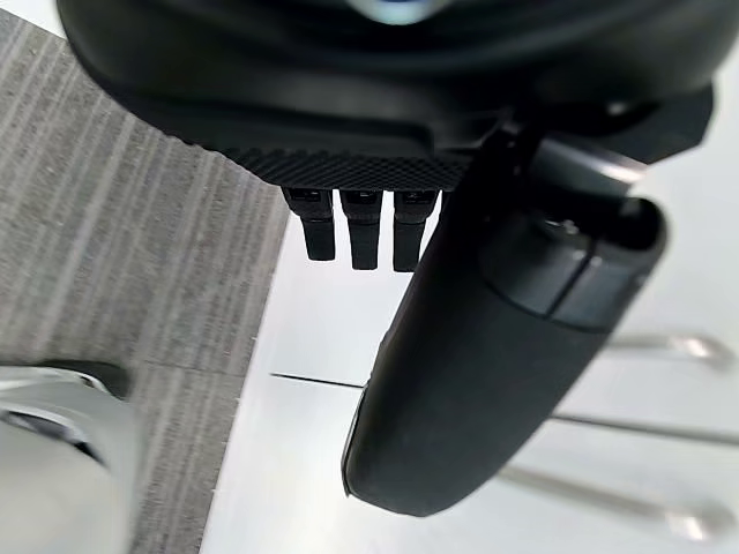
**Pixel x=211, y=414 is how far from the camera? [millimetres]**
572 mm

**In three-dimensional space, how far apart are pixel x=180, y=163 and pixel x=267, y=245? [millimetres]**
191 mm

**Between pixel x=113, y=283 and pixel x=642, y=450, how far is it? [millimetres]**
647 mm

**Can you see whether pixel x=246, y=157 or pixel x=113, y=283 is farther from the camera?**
pixel x=113, y=283

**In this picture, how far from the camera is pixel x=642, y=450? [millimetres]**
160 mm

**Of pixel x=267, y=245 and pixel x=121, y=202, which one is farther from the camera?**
pixel x=267, y=245

